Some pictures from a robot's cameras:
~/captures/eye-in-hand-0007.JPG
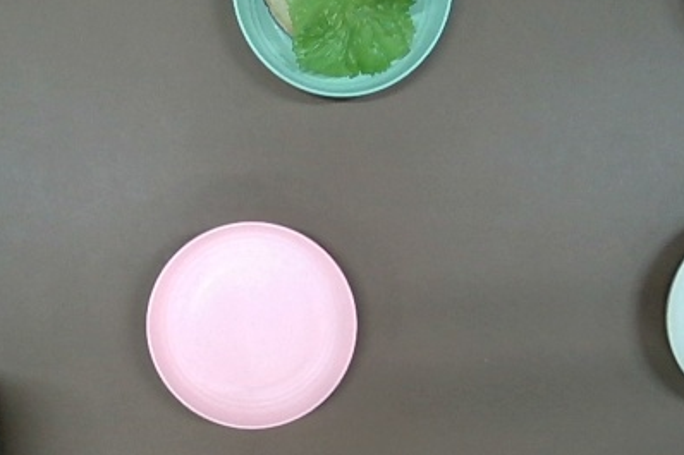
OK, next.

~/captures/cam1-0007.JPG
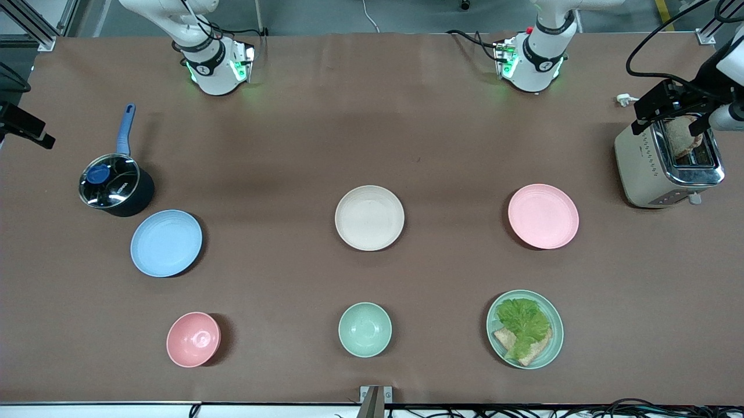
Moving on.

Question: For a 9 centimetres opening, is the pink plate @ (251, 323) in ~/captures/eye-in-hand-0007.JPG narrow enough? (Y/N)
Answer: N

